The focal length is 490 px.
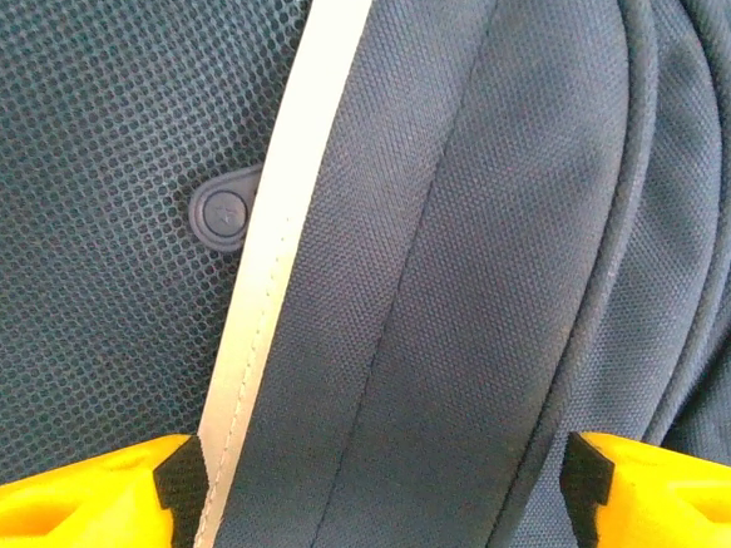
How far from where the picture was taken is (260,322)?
9.4 cm

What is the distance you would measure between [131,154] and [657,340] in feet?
0.373

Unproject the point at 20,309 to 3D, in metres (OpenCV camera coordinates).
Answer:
(-0.069, 0.007, 0.099)

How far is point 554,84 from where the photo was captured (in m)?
0.087

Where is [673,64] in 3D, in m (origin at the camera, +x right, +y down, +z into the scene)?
(0.064, -0.043, 0.100)

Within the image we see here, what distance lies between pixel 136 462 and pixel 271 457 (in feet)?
0.086

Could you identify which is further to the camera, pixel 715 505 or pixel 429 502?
pixel 429 502

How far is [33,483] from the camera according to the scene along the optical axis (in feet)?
0.239

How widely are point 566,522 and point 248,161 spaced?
0.105m

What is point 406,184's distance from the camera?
0.091 meters

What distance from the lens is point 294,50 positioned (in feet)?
0.307

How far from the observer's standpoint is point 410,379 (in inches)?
3.80

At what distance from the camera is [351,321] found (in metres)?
0.095

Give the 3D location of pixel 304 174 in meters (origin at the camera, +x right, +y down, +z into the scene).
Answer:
(-0.011, -0.018, 0.090)

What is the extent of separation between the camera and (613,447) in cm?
8.1

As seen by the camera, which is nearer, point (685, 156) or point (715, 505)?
point (715, 505)

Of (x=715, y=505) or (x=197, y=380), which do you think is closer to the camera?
(x=715, y=505)

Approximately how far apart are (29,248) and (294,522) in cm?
7.6

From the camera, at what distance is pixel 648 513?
6.6 centimetres

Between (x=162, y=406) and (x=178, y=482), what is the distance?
2.2 cm

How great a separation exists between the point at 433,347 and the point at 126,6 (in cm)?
8.6
